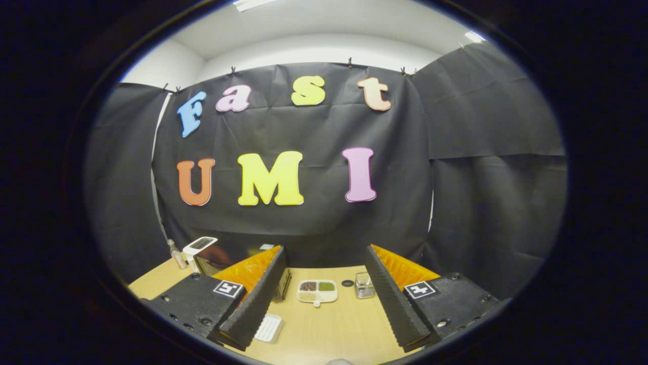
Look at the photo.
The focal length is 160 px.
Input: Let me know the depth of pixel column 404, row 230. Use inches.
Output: roughly 31.6 in
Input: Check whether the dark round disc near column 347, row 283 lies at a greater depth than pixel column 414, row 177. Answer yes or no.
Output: no
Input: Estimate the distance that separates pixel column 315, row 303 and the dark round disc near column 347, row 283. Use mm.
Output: roughly 193 mm
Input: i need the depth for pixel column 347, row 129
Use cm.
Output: roughly 79.7 cm
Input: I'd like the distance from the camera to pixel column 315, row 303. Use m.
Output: roughly 0.434 m
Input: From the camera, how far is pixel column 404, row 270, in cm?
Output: roughly 9.3 cm
